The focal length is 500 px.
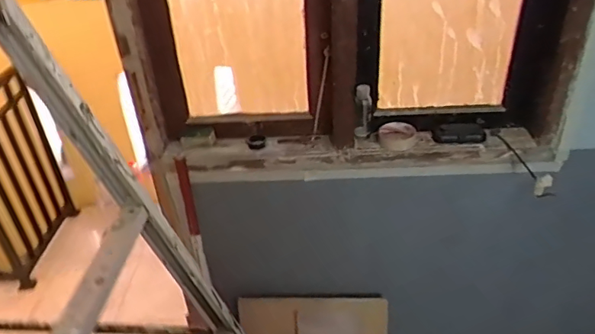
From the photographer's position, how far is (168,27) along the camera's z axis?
3.355ft

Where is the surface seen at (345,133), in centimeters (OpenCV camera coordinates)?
(10.3, -7.3, 108.6)

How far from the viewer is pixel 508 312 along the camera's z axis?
1425mm

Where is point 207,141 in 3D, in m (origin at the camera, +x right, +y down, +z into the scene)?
(-0.195, -0.056, 1.097)

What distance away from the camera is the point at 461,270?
1406 millimetres

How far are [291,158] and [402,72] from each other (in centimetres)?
29.7

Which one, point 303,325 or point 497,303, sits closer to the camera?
point 303,325

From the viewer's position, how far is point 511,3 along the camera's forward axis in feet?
3.417

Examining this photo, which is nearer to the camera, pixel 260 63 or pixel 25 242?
pixel 260 63

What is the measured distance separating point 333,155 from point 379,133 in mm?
113

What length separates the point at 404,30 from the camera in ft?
3.286

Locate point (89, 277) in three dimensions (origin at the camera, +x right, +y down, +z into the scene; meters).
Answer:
(-0.229, 0.121, 0.555)

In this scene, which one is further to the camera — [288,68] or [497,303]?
[497,303]

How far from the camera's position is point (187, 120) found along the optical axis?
1.127 m

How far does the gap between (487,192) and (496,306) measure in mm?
465

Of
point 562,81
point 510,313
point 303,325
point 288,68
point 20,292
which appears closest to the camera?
point 562,81

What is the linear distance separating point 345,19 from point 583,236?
804 mm

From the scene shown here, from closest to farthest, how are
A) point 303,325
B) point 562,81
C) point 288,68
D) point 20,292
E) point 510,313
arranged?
point 562,81 → point 288,68 → point 303,325 → point 510,313 → point 20,292

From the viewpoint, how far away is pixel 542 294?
4.608 ft

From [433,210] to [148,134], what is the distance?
702mm

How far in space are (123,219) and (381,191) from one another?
0.709 m

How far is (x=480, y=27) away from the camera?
1.010m

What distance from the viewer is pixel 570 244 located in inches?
49.53
